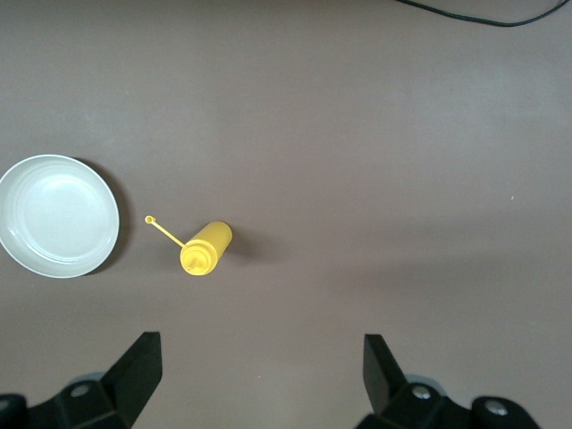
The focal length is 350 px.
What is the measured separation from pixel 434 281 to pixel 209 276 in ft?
1.27

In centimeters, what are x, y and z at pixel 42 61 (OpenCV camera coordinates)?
(-38.2, -24.1, 53.2)

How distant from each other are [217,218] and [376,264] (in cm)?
27.9

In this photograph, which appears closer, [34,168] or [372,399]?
[372,399]

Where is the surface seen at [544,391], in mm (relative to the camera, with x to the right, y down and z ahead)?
(471, 323, 631)

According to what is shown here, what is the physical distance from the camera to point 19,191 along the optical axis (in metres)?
0.55

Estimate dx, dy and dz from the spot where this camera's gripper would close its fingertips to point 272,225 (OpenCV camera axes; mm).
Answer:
(-16, -44, 411)

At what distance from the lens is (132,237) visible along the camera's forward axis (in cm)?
57.8

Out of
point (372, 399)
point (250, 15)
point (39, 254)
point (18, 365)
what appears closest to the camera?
point (372, 399)

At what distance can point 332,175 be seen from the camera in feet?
1.85

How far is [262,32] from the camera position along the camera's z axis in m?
0.53

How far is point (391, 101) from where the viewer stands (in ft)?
1.79

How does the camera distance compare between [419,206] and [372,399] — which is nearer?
[372,399]

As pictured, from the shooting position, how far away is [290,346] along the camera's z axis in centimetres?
61.2

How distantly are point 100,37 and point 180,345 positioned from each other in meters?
0.52

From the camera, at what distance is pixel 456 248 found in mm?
586

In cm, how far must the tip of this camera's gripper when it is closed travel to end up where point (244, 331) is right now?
47.0

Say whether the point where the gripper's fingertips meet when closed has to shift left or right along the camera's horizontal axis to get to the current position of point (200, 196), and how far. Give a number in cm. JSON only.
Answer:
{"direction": "left", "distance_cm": 13.3}

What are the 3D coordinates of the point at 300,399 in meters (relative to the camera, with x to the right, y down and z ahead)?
(0.023, 0.335, 0.629)

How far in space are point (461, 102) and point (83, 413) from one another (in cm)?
61.0

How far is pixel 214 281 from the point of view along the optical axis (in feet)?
1.94

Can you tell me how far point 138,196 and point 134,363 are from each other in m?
0.49

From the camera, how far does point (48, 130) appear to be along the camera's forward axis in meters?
0.55

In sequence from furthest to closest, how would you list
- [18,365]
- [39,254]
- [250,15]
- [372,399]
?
[18,365]
[39,254]
[250,15]
[372,399]

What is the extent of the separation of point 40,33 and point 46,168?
20.5 centimetres

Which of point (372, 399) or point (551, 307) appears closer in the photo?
point (372, 399)

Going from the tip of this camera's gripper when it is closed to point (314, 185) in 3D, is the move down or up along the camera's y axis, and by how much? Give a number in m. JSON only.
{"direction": "up", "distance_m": 0.110}
